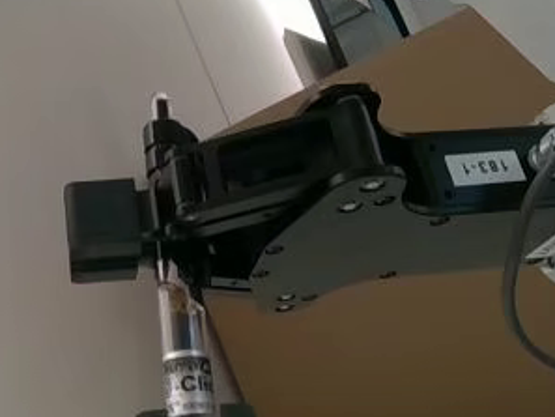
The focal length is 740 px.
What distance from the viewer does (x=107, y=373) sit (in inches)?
31.17

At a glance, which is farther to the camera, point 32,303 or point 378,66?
point 378,66

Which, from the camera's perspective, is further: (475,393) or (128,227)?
(475,393)

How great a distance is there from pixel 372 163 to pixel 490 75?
768 millimetres

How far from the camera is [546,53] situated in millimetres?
272

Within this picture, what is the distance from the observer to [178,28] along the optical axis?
4.396ft

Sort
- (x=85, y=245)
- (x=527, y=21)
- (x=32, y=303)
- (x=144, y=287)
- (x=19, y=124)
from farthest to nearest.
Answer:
(x=144, y=287) → (x=19, y=124) → (x=32, y=303) → (x=527, y=21) → (x=85, y=245)

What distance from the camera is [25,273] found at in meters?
0.731

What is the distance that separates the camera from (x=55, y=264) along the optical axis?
776 mm

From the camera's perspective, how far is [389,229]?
0.198m

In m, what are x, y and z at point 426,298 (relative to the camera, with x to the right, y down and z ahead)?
(0.178, 0.109, 0.939)

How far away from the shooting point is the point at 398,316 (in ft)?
3.120

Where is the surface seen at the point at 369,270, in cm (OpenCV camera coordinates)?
(2.6, 1.8, 22.1)

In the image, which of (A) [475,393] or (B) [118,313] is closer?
(B) [118,313]

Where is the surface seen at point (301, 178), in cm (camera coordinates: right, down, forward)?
(0.5, -0.7, 17.8)

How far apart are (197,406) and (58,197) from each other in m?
0.699

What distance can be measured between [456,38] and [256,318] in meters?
0.437

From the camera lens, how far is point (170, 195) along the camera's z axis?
18.6 centimetres

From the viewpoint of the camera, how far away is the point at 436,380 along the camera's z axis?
3.093 ft

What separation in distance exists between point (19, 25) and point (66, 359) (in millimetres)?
422

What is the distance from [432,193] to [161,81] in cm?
103.7

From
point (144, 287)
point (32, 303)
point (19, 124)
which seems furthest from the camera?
point (144, 287)

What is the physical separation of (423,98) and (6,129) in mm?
495
